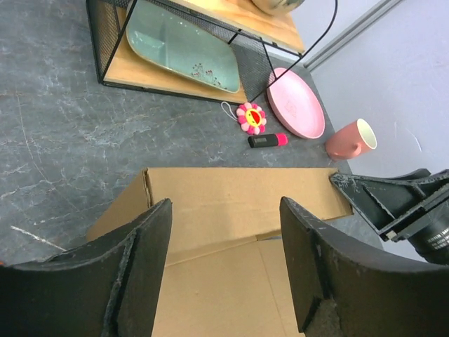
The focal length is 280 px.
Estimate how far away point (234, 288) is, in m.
0.40
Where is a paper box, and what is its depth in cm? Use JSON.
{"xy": [225, 288], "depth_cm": 38.8}
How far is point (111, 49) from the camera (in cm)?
37.8
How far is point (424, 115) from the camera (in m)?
0.66
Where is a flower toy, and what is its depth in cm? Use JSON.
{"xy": [251, 119], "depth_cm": 55.2}
